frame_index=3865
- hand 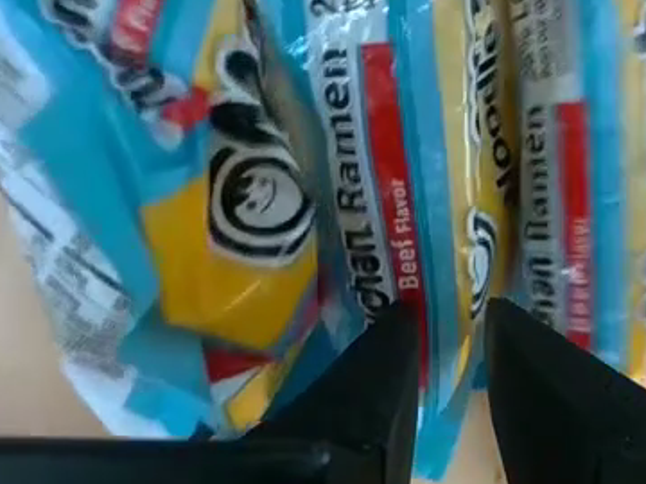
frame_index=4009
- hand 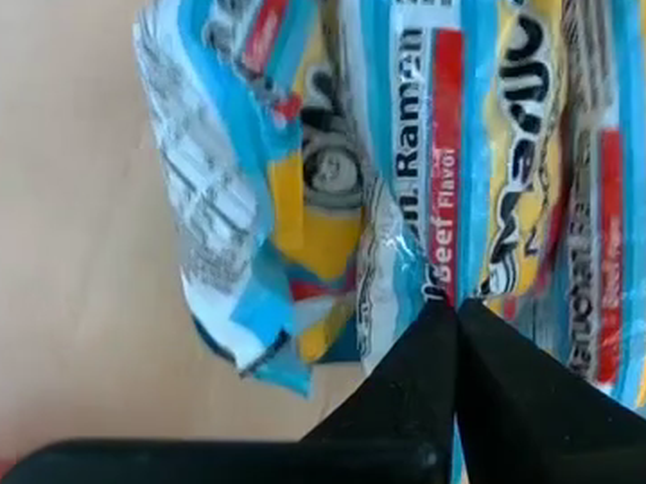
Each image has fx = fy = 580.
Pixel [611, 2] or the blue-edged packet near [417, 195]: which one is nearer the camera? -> the blue-edged packet near [417, 195]
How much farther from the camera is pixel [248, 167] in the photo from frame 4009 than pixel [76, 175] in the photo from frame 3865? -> 3.9 centimetres
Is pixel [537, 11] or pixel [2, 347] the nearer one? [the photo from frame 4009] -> pixel [537, 11]
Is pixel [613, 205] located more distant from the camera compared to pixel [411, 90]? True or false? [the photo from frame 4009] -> true
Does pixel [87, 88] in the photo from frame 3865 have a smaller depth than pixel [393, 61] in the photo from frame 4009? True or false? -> true
